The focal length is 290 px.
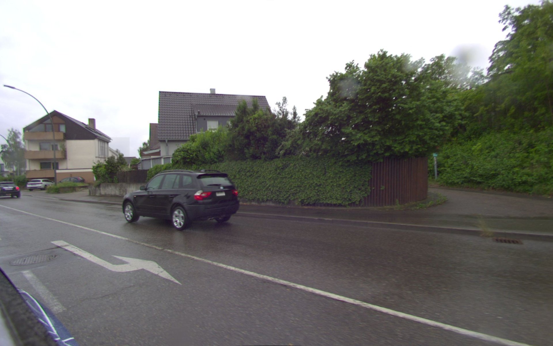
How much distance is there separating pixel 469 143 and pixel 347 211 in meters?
10.8

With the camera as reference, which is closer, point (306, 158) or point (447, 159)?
point (306, 158)

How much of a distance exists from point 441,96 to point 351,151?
363cm

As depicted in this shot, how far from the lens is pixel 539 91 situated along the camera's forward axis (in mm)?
13233

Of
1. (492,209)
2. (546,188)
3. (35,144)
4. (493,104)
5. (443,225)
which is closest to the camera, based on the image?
(443,225)

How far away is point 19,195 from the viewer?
24742 mm

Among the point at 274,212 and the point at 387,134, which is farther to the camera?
the point at 274,212

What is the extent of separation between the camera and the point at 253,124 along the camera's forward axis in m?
12.2

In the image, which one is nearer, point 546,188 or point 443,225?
point 443,225

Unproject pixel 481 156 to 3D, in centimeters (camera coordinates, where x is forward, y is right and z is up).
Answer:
(1440, 1048, 74)

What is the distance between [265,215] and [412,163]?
5.60 m

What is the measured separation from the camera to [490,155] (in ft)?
46.4

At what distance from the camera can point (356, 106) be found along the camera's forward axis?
10.2 metres

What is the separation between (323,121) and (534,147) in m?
10.3

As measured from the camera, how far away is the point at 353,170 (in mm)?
10338

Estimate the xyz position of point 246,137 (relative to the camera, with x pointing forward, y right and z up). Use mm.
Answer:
(12663, -1145, 1458)

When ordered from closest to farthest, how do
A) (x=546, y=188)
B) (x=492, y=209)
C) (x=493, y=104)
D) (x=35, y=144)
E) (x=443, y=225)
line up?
(x=443, y=225) → (x=492, y=209) → (x=546, y=188) → (x=493, y=104) → (x=35, y=144)

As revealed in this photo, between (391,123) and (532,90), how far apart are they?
329 inches

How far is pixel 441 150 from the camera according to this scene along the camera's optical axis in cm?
1013

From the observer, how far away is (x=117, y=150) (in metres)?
56.7

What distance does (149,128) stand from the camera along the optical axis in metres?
41.7

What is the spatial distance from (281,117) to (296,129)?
3.23ft

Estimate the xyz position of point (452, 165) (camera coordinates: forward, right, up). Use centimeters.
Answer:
(1579, 988, 35)
